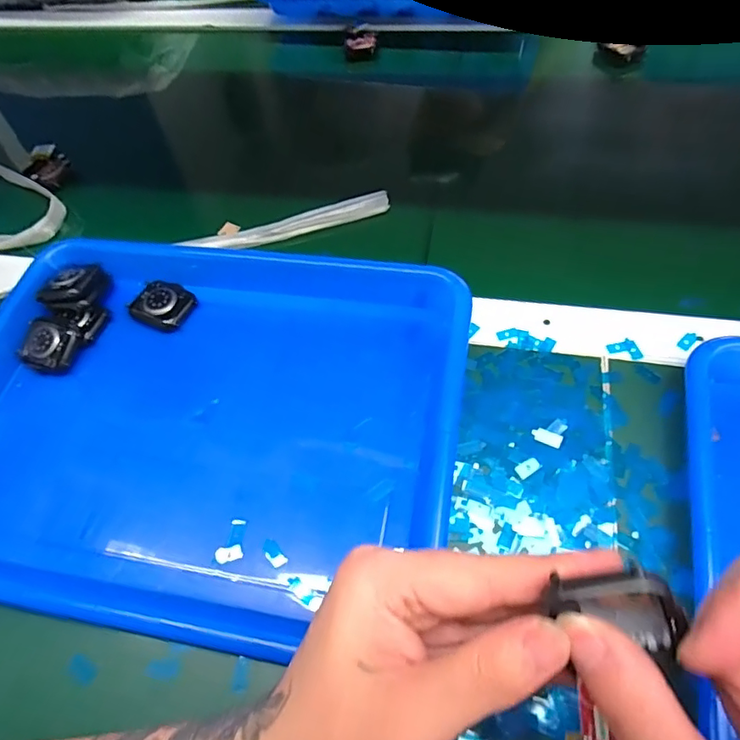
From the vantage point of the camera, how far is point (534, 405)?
32.5 cm

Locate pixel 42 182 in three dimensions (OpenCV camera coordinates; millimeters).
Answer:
(-301, -172, 469)

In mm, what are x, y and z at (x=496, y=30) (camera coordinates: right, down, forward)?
(145, -392, 589)

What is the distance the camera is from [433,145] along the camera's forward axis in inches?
37.59

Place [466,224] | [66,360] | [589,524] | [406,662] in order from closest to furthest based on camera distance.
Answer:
[406,662], [589,524], [66,360], [466,224]

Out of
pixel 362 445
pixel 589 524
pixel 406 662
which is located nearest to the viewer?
pixel 406 662

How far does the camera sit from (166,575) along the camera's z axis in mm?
284

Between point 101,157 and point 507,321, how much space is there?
164.3cm

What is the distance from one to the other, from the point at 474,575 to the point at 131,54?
0.814 metres

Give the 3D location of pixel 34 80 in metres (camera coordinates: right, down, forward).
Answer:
(-0.477, -0.412, 0.726)

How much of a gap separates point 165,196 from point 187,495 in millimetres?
1817

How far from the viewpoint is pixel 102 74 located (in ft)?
2.311

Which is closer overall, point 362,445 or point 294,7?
point 362,445

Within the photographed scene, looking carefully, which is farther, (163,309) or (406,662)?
(163,309)

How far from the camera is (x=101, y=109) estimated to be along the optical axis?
1495 mm

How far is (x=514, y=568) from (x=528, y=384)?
187mm

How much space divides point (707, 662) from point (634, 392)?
0.212m

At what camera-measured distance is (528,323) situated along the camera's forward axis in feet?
1.173

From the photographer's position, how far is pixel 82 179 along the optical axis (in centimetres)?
154.9

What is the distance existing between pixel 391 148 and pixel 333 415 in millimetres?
519

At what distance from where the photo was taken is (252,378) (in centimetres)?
34.9

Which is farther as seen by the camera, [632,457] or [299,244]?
[299,244]

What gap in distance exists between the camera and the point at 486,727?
24.3 centimetres
